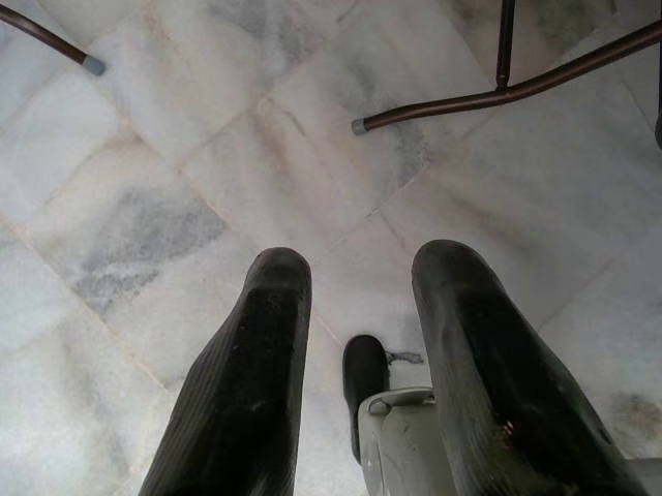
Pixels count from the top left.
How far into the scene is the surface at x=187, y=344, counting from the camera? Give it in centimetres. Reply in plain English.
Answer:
Relative to the camera, the surface at x=187, y=344 sits at a depth of 65.1 cm.
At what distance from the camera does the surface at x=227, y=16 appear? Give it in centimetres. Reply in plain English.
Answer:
Seen from the camera, the surface at x=227, y=16 lies at a depth of 73.4 cm.
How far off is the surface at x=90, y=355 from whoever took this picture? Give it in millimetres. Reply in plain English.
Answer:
In this image, the depth of the surface at x=90, y=355 is roughly 647 mm.
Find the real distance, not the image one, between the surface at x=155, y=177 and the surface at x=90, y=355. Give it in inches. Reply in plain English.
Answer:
The direct distance between the surface at x=155, y=177 and the surface at x=90, y=355 works out to 11.8 in.
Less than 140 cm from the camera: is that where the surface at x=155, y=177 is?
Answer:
Yes.
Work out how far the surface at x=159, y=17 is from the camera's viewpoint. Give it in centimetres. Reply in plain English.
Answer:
In camera coordinates, the surface at x=159, y=17 has a depth of 73.1 cm.
